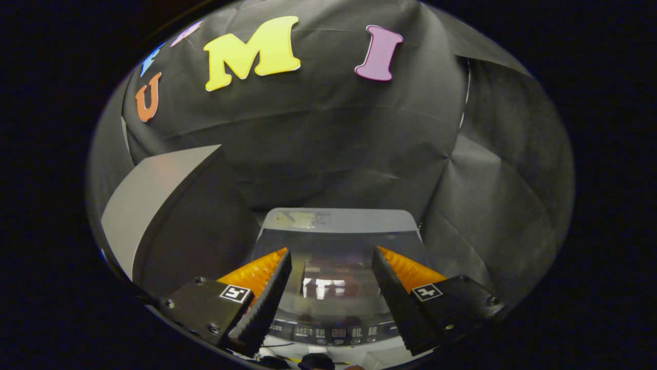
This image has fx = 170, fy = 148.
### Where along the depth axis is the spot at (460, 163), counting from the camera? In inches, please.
roughly 19.7in

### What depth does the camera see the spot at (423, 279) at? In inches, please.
roughly 3.2in

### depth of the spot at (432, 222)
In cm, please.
roughly 64.9cm

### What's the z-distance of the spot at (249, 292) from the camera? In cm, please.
roughly 6.4cm

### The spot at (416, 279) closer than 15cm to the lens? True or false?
true

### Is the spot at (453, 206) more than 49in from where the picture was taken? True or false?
false

